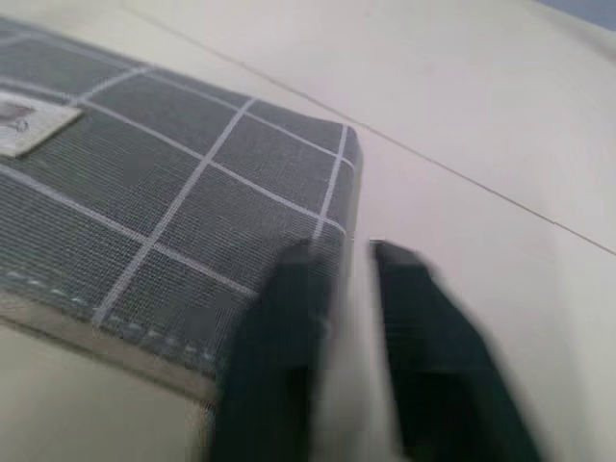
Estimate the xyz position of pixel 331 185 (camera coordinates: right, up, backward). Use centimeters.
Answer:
(1.0, 1.6, -13.6)

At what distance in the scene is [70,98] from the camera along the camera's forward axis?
11.7 cm

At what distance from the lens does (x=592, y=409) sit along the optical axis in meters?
0.113

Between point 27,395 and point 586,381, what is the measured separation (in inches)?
6.10

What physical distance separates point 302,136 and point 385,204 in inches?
1.69

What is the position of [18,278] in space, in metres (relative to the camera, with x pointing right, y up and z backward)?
(-0.059, -0.010, -0.077)

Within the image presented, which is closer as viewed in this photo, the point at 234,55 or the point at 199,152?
the point at 199,152

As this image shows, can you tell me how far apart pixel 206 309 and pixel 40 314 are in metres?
0.034

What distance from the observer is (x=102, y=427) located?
0.079 meters

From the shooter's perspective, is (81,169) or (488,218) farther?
(488,218)

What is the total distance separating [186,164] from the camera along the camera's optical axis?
4.57 inches

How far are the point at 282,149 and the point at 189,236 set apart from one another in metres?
0.055

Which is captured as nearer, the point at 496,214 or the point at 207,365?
the point at 207,365

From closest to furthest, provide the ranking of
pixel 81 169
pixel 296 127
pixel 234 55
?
1. pixel 81 169
2. pixel 296 127
3. pixel 234 55

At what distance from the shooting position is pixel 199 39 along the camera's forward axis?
0.215m

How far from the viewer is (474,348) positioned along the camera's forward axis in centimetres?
6.4

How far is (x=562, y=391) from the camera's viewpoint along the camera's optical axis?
11.6 centimetres

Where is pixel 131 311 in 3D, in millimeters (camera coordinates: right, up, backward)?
(-37, -17, -81)

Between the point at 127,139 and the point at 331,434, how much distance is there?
9.8cm

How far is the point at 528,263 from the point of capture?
153 mm

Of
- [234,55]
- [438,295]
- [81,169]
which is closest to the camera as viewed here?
[438,295]

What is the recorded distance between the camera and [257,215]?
112 millimetres
